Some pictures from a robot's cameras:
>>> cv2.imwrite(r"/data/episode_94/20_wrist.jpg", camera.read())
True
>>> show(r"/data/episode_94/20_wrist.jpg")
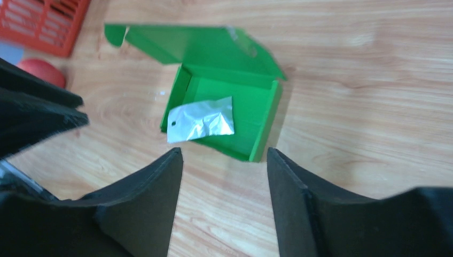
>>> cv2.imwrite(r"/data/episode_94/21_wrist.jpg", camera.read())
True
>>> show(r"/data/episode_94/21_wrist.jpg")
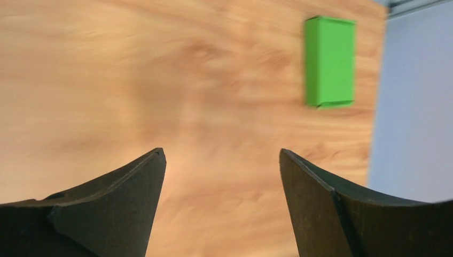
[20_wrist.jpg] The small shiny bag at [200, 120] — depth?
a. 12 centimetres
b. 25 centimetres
b
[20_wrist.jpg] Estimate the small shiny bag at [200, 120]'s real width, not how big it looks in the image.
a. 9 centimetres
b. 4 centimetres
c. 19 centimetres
b
